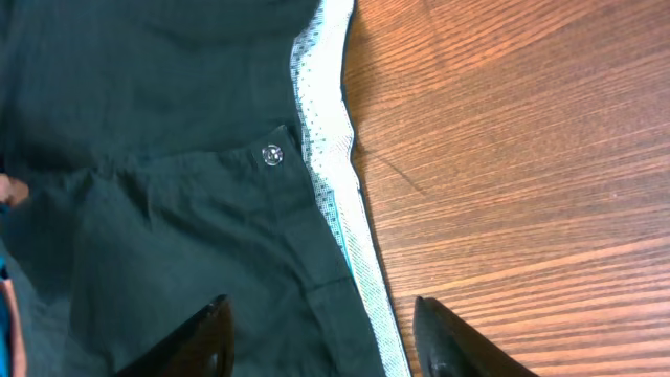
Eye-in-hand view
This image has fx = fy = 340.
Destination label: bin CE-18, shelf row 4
What depth does the camera see pixel x=536, y=126 at? Answer in a sentence. The camera sees pixel x=536, y=126 at a depth of 19.1 cm.
Which is the far one, pixel x=127, y=201 or the point at x=334, y=157? Answer in a sentence. Ranking pixel x=127, y=201 and the point at x=334, y=157 by depth, the farther comes out as pixel x=127, y=201.
Is the button at x=273, y=155 or is pixel x=491, y=246 the farther one from the camera? Answer in a sentence. Between the button at x=273, y=155 and pixel x=491, y=246, the more distant from the lens is the button at x=273, y=155.
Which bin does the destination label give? The label gives bin CE-18.
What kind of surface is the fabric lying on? It is lying on a brown surface with a wood grain.
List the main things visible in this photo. Dark fabric, a metal snap, a white patterned strip, a wooden surface, gripper tips
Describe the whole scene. A dark piece of fabric with a round metallic snap lies on the left, with a white patterned strip along its edge. The right side shows a brown wood-grain surface. Two dark gripper tips reach in from the bottom, and bits of other colours show at the left edge.
